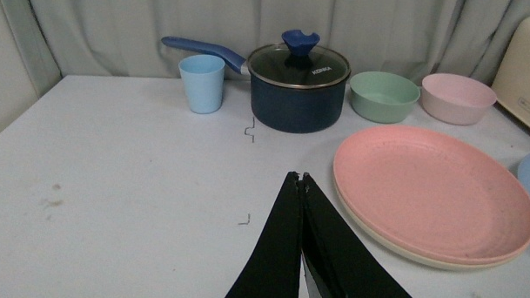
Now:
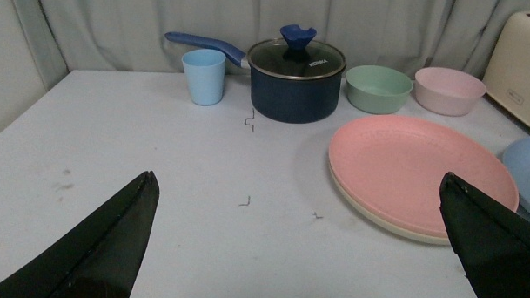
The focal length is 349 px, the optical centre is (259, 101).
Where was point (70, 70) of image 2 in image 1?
[63, 75]
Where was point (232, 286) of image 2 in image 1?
out of view
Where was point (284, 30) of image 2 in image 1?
[285, 36]
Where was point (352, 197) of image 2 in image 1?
[359, 217]
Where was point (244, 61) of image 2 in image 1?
[243, 67]
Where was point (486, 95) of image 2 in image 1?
[496, 103]
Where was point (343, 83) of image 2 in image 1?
[347, 89]
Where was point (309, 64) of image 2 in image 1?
[312, 72]
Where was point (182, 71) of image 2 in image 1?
[179, 77]
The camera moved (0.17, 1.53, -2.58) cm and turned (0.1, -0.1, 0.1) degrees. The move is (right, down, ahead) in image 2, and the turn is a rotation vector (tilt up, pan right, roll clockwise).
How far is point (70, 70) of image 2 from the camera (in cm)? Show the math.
Same point in image 1: (63, 75)
Lens distortion: small
Without the rotation = (63, 75) rotated by (-0.1, 0.1, -0.1) degrees = (64, 76)
Shift in x = 64 - 70 = -6 px, too small to triangulate
Estimated depth ≈ 73.5 cm
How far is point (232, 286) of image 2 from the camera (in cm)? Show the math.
Same point in image 1: out of view, so can't triangulate
Estimated depth ≈ 33.8 cm
